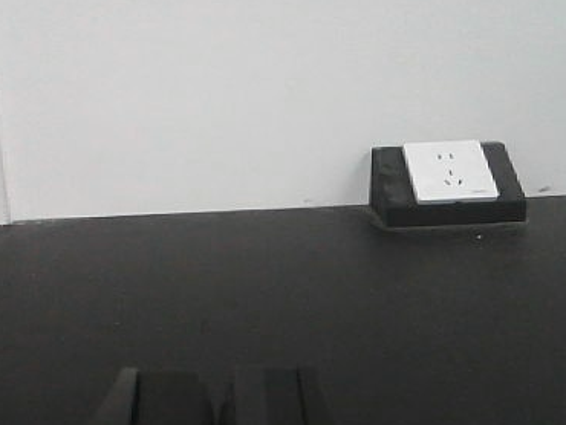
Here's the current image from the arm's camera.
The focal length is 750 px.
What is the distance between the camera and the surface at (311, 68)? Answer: 32.4 in
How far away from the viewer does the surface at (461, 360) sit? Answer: 20.8 in
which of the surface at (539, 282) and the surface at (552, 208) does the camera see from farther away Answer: the surface at (552, 208)
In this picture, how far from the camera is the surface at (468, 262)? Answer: 27.7 in
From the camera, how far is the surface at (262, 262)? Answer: 27.9 in
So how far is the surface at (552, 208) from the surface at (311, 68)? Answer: 12.0 in
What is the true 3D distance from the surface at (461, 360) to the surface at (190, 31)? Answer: 17.9 in
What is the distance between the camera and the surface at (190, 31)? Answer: 31.4 in
